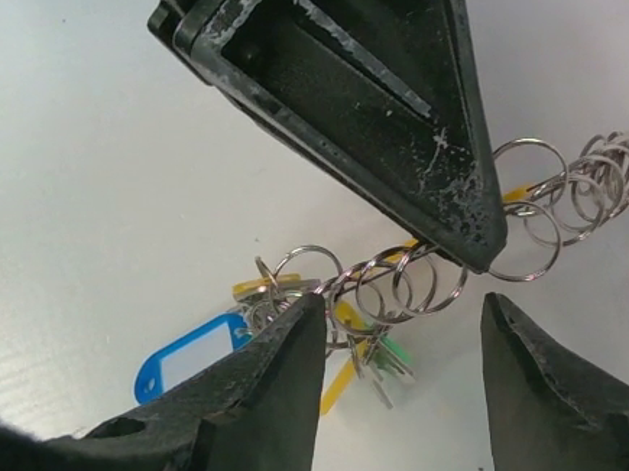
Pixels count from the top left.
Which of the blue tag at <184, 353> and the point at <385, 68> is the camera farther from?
the blue tag at <184, 353>

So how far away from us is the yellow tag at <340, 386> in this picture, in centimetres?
23.2 centimetres

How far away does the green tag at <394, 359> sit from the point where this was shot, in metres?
0.234 metres

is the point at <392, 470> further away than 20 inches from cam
no

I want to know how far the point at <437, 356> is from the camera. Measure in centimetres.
23.6 centimetres

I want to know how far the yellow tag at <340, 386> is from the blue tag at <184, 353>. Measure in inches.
2.3 inches

